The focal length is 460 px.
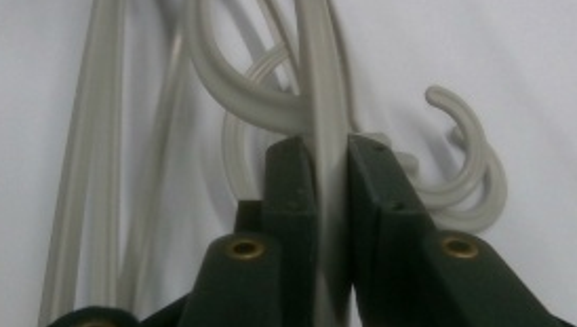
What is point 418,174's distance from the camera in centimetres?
24.7

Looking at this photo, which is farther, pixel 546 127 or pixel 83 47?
pixel 546 127

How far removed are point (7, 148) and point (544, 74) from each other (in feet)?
1.044

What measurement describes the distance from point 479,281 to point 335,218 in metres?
0.032

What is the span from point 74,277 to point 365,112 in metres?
0.170

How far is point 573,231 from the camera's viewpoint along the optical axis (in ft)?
0.840

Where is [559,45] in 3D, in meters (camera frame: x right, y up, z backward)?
(0.187, 0.082, -0.314)

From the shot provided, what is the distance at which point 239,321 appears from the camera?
0.178ft

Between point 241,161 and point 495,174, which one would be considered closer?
point 241,161

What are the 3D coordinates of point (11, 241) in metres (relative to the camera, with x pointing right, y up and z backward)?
(-0.122, -0.034, -0.200)

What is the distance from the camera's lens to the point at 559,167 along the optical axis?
10.69 inches

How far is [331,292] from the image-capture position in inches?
3.30

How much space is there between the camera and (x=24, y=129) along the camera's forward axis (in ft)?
0.725

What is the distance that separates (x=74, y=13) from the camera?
253 mm

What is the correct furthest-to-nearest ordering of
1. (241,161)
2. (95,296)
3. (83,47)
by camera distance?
1. (83,47)
2. (241,161)
3. (95,296)

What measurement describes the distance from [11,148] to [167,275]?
9.7cm

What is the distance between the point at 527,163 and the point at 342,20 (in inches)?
5.52

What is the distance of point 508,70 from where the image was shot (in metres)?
0.296

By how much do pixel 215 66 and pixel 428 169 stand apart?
169 millimetres

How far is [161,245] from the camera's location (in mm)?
212

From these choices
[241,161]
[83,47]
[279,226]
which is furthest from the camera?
[83,47]

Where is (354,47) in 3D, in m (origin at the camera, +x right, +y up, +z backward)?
(0.041, 0.071, -0.280)

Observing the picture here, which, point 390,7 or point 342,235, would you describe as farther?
point 390,7
